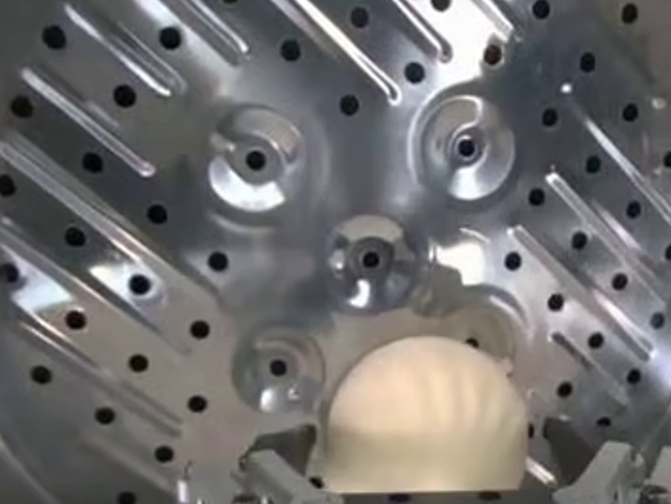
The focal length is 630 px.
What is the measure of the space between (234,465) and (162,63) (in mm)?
142

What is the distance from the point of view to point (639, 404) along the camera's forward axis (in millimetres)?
245

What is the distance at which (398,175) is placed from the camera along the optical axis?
0.221m

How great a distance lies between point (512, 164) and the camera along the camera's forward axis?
223 mm

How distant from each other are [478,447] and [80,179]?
0.536ft

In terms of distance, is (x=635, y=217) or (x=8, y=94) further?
(x=635, y=217)

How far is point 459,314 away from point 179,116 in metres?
0.118

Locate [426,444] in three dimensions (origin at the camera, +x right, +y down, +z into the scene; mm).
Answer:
(34, 70, 224)

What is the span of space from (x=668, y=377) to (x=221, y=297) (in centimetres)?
18.3

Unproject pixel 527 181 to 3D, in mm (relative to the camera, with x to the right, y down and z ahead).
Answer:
(71, -26, 225)

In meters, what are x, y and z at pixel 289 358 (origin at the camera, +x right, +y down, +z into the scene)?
(-0.016, 0.039, 0.230)

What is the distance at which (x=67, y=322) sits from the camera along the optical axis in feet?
0.727

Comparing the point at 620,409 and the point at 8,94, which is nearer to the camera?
the point at 8,94

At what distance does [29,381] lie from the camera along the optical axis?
223mm

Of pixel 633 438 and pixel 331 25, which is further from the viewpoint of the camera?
pixel 633 438

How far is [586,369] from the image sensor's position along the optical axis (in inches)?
9.45

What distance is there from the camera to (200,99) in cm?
21.2

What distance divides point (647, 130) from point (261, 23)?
143mm

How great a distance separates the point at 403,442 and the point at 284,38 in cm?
14.4

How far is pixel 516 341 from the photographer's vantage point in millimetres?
235

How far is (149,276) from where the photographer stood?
22.1 centimetres
